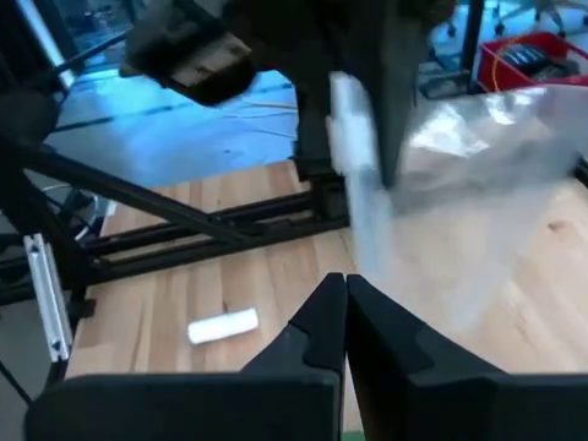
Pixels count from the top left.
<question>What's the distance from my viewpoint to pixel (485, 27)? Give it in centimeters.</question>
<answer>276.8</answer>
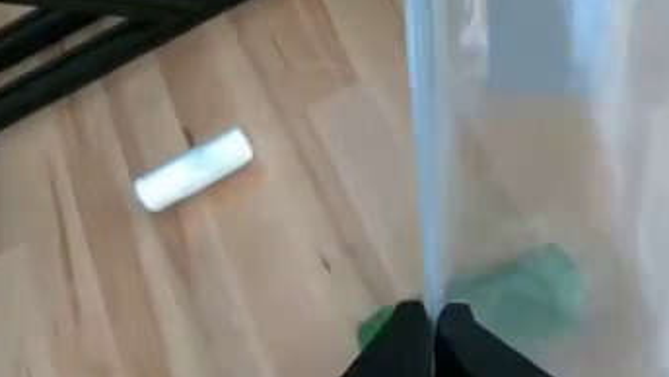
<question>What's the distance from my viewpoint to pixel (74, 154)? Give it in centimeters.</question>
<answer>47.1</answer>
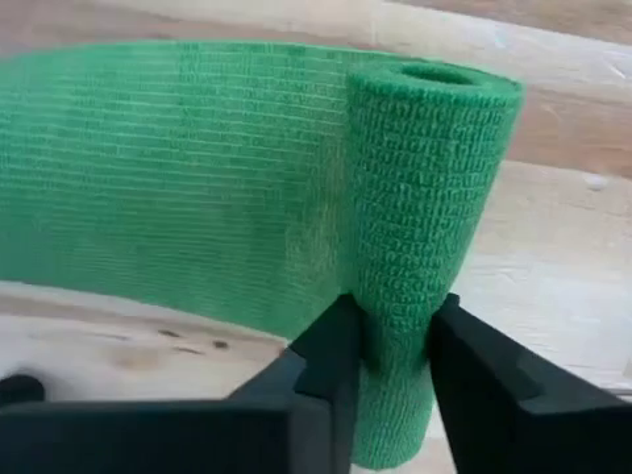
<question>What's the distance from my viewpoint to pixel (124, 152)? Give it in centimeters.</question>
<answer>14.0</answer>
